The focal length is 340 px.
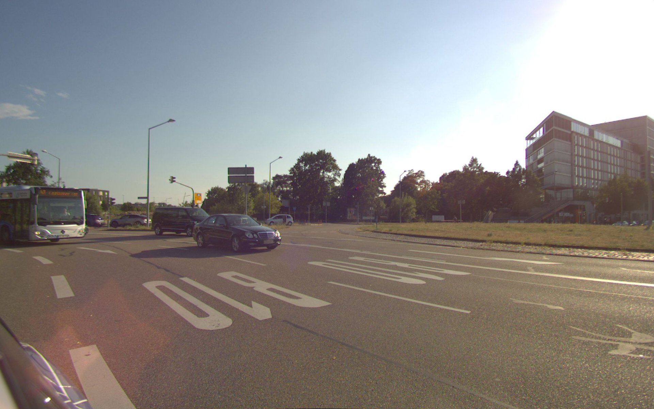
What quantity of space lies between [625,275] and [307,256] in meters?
8.39

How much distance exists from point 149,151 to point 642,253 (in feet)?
118

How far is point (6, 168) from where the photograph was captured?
155ft

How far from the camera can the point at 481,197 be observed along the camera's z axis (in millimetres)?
64669

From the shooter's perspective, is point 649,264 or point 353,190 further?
point 353,190

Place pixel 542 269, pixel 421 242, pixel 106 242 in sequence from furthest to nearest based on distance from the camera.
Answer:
pixel 106 242
pixel 421 242
pixel 542 269

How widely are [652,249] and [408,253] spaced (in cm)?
780

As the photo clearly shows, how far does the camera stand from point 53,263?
35.5 ft

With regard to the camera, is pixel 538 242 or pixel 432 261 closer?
pixel 432 261

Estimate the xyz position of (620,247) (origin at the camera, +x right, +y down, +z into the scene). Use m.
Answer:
(10.37, 1.49, 11.80)

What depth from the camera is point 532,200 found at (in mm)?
64598

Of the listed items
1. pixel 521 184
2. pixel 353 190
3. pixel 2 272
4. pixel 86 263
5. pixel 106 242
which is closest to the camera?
pixel 2 272

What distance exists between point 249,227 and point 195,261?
370cm

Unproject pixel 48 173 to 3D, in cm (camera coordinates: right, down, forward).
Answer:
(-4129, -443, 5140)

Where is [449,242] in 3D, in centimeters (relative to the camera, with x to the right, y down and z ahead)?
(580, 174, 1544)

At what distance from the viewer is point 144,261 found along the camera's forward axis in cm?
1091

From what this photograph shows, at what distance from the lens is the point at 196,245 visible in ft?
49.1

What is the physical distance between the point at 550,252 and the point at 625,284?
16.4 ft

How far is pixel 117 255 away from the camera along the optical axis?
1289 cm

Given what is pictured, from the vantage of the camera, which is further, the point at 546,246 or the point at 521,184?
the point at 521,184

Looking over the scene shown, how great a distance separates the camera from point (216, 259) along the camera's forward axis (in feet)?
36.3

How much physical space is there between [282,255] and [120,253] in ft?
22.6

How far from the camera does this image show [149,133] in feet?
109
